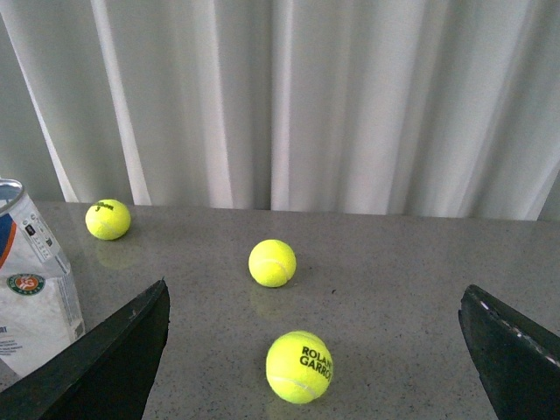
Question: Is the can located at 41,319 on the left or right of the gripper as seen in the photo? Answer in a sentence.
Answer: To line up with the can located at 41,319, the gripper must shift left.

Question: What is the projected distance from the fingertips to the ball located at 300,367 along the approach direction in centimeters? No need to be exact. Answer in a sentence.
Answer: For the fingertips to be even with the ball located at 300,367, the arm must advance 14 cm.

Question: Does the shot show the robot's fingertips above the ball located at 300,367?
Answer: Yes.

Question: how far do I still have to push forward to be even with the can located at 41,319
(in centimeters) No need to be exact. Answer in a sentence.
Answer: The gripper's remaining advance to be level with the can located at 41,319 is 15 cm.

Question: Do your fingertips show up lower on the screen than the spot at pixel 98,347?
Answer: No.

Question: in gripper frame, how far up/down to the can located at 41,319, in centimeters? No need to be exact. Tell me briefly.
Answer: Go 18 cm down.

